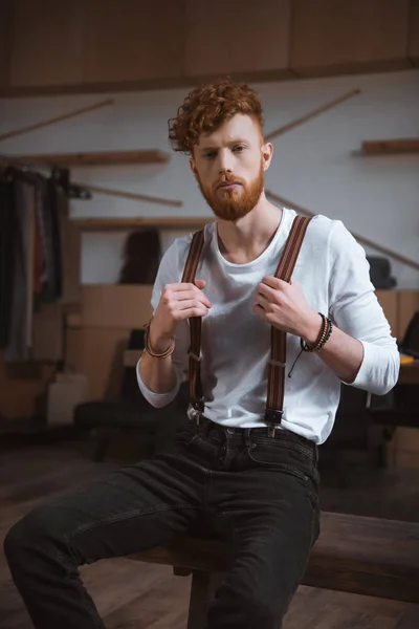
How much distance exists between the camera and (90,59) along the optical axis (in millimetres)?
5488

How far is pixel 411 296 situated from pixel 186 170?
1.82 meters

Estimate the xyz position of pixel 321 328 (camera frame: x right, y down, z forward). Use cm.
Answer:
(21, 3, 147)

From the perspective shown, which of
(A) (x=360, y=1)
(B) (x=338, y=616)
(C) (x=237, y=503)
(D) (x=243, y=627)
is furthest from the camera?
(A) (x=360, y=1)

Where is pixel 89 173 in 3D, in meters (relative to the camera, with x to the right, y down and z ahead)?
(-0.87, -1.03, 5.77)

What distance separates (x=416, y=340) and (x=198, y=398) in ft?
9.67

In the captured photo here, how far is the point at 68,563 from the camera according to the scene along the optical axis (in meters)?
1.40

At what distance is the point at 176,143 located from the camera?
69.6 inches

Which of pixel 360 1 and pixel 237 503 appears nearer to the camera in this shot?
pixel 237 503

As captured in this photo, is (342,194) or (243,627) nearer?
(243,627)

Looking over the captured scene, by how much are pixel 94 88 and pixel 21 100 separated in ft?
2.20

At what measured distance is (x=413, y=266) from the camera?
4922mm

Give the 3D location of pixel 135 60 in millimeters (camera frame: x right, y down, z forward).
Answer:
(-499, -1717, 5359)

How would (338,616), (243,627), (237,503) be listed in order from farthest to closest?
(338,616), (237,503), (243,627)

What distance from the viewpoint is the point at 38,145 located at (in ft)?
19.3

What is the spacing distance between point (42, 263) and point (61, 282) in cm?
20

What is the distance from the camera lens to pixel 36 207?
5016mm

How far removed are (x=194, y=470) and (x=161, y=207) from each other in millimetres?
4160

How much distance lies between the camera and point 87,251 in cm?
579

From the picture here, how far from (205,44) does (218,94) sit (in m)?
3.79

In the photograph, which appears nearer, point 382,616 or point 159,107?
point 382,616

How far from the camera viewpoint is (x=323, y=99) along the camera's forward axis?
5.18 m

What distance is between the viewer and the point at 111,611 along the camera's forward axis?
231 centimetres
